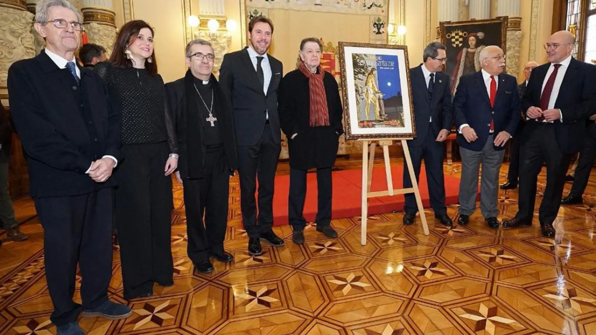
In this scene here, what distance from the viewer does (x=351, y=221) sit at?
380 cm

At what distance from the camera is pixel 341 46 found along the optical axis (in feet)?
10.1

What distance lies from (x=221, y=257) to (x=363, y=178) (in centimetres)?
128

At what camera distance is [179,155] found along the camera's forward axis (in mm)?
2436

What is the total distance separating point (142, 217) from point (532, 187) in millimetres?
3230

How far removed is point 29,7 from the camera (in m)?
5.26

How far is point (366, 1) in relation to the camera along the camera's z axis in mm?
7445

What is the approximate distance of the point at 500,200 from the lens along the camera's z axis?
450cm

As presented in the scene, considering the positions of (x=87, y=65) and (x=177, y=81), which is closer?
(x=177, y=81)

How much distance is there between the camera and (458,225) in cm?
358

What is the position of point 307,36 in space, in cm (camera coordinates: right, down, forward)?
(19, -254, 735)

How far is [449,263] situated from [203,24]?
6013 mm

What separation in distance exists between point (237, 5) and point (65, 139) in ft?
19.9

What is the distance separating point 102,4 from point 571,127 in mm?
6464

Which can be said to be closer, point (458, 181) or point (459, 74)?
point (458, 181)

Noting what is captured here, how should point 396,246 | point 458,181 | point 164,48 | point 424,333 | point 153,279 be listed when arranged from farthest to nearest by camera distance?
point 164,48, point 458,181, point 396,246, point 153,279, point 424,333

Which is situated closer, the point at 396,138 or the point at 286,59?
the point at 396,138

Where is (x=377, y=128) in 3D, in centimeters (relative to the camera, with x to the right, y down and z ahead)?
(67, -33, 318)

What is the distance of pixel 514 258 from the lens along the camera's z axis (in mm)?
2807

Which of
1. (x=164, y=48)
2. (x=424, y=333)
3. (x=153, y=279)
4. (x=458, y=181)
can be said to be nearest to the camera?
(x=424, y=333)

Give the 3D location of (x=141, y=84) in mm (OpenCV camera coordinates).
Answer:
(-892, -475, 2160)

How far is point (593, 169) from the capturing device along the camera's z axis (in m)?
6.16

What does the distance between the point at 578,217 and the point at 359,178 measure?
2.52 meters
